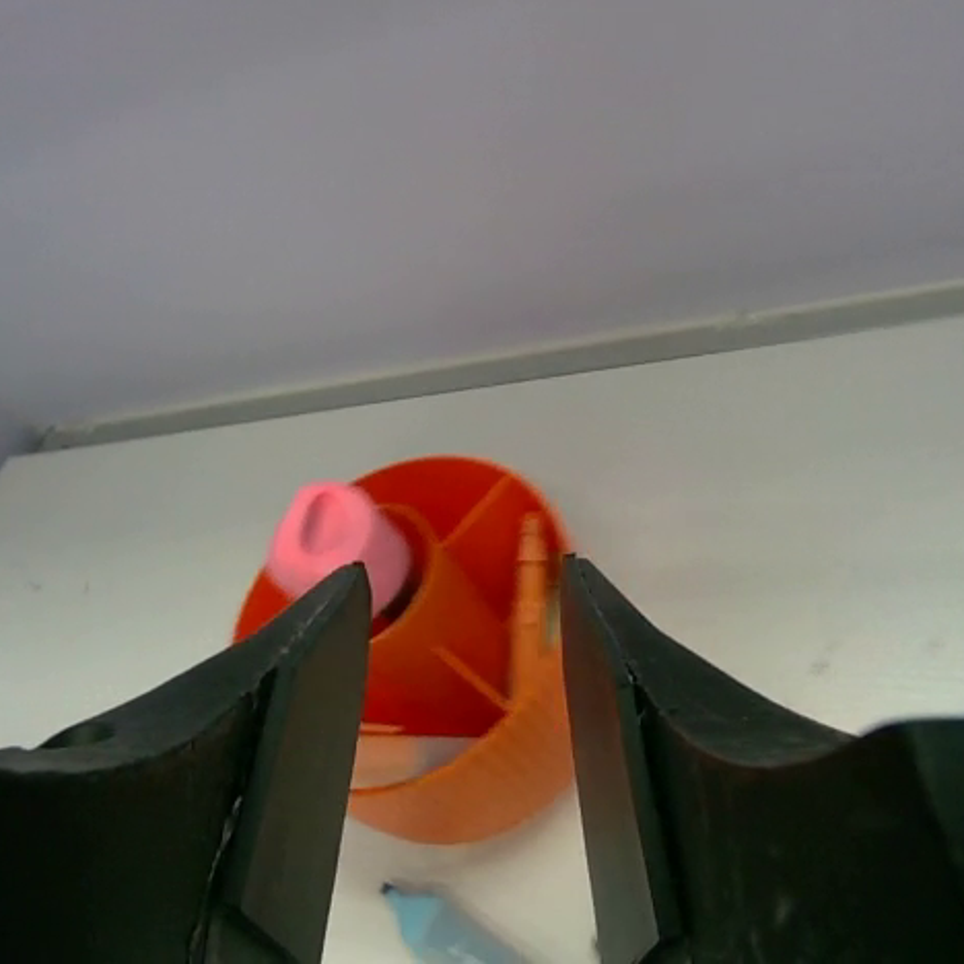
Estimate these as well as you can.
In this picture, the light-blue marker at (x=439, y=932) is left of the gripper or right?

left

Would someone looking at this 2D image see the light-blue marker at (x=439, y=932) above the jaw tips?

no

